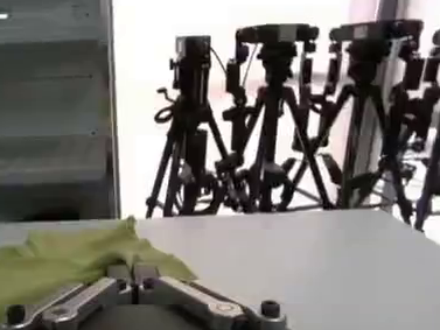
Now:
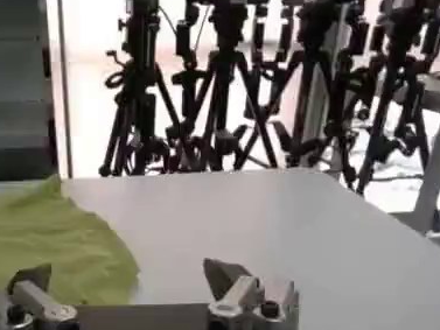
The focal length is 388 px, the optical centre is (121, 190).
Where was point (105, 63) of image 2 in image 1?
[156, 99]
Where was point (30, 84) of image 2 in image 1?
[86, 119]
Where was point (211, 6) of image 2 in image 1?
[260, 44]
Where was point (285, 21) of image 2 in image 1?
[333, 56]
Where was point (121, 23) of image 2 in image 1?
[173, 63]
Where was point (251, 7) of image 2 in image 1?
[300, 44]
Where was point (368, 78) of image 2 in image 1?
[422, 110]
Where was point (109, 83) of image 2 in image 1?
[158, 118]
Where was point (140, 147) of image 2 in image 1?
[191, 181]
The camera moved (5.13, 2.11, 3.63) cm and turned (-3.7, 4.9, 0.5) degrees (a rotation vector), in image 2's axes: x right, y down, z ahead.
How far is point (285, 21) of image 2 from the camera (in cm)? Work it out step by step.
In image 1: (333, 56)
Lens distortion: small
With the camera's turn undone = (333, 56) rotated by (3.7, -4.9, -0.5) degrees = (295, 32)
Disparity in y = 32 - 21 = 11 px
Pixels from centre = 32 - 190 = -158 px
Depth = (focal length × move down - pixels from centre × move ahead) / disparity = (388 × 2.11 - (-158) × 3.63) / 11 = (818.68 - (-573.54)) / 11 = 1392.22 / 11 = 126.6 cm
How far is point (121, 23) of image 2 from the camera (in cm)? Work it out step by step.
In image 1: (173, 63)
Lens distortion: small
With the camera's turn undone = (173, 63) rotated by (3.7, -4.9, -0.5) degrees = (139, 35)
Disparity in x = 139 - 121 = 18 px
Pixels from centre = 139 - 121 = 18 px
Depth = (focal length × move right - pixels from centre × move ahead) / disparity = (388 × 5.13 - 18 × 3.63) / 18 = (1990.44 - 65.34) / 18 = 1925.1 / 18 = 106.9 cm
